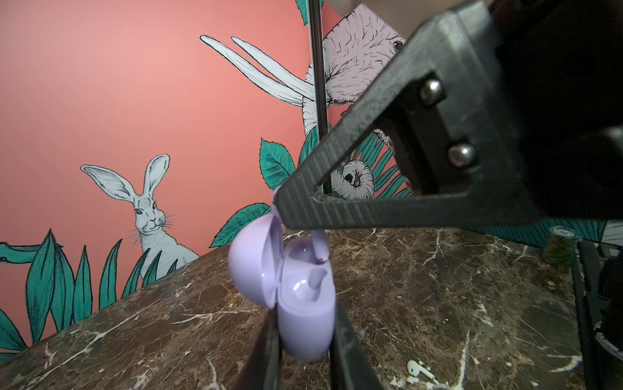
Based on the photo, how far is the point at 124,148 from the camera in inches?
20.11

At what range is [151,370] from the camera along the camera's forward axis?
34.9cm

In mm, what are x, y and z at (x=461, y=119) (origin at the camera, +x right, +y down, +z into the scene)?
(47, -20, 66)

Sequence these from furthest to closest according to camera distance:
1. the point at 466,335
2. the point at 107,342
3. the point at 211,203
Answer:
the point at 211,203, the point at 107,342, the point at 466,335

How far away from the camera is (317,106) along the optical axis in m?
0.953

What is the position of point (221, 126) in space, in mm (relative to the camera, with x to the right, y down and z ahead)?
(-257, -177, 668)

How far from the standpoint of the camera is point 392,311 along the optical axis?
39.7 centimetres

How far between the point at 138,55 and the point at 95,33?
7.3 centimetres

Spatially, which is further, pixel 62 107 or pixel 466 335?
pixel 62 107

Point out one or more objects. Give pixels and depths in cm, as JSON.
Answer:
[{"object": "lilac charging case", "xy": [304, 314], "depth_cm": 6.8}, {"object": "white earbud", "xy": [416, 370], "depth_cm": 30.3}]

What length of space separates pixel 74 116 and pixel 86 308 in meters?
0.398

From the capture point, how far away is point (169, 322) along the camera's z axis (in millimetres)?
430

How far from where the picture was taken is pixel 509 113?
6.2 cm

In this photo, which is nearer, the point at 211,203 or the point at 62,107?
the point at 62,107

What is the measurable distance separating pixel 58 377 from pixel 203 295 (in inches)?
8.96

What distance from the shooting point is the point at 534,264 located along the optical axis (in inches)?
18.01

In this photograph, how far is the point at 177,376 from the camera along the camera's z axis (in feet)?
1.106

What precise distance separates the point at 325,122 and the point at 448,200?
3.074 ft
